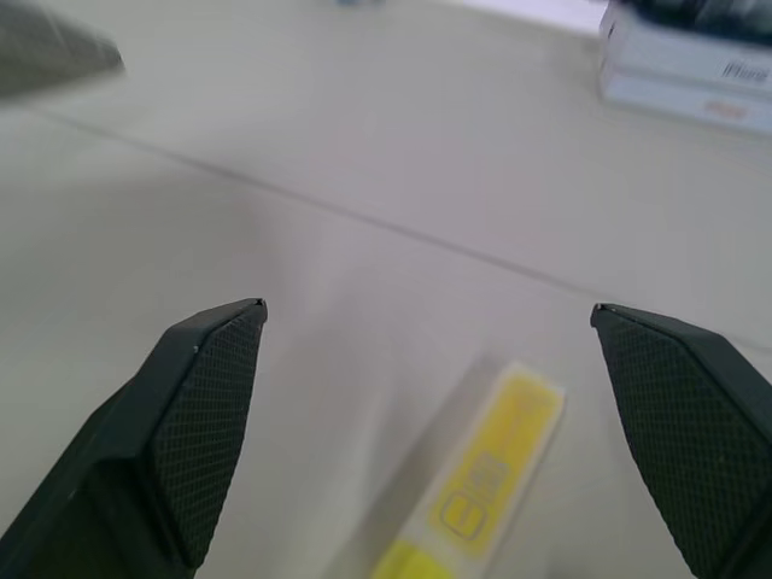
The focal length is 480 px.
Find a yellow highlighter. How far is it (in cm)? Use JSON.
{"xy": [495, 484], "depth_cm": 14.1}
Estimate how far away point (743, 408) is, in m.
0.060
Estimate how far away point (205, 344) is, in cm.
7.1
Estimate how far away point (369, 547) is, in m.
0.131
